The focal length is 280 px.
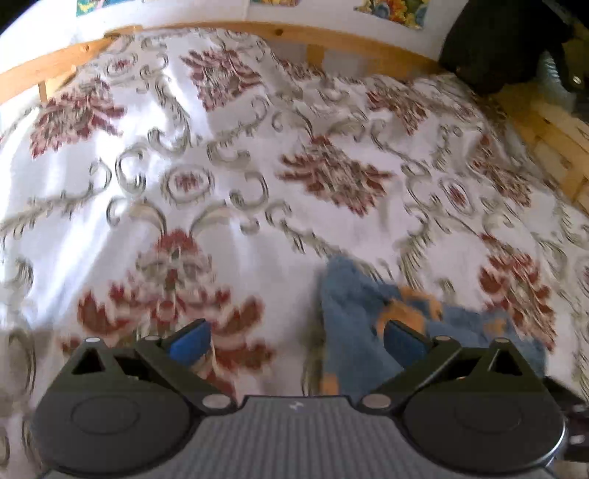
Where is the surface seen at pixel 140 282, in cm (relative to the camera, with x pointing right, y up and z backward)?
(-13.0, -2.2, -19.9)

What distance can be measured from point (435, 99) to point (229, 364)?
68.1cm

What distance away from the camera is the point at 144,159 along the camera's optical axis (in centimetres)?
27.2

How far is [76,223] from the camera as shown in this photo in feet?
0.598

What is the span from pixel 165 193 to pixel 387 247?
247 mm

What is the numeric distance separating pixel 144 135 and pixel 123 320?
23.7cm

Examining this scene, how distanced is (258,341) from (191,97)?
393 millimetres

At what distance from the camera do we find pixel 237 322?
195 millimetres

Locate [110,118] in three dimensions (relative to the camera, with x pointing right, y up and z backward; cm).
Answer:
(-22.8, 16.7, -24.4)

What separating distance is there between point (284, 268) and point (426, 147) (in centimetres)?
42.6

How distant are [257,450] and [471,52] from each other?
0.800 metres

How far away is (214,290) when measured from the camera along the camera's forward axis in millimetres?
213

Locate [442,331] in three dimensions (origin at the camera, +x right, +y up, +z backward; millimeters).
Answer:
(121, -62, -198)

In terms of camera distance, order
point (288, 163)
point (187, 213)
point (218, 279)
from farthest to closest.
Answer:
point (288, 163)
point (187, 213)
point (218, 279)

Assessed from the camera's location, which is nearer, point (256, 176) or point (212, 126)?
point (256, 176)

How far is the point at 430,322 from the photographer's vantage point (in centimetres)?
20.2

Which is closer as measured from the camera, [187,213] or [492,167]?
[187,213]

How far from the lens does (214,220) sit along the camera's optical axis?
26.3cm

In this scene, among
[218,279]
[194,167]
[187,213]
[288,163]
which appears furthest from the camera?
[288,163]

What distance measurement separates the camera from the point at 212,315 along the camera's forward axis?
196mm

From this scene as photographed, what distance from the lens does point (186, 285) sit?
0.691ft

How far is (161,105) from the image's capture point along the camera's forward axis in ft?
1.056

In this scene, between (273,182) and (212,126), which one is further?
(212,126)
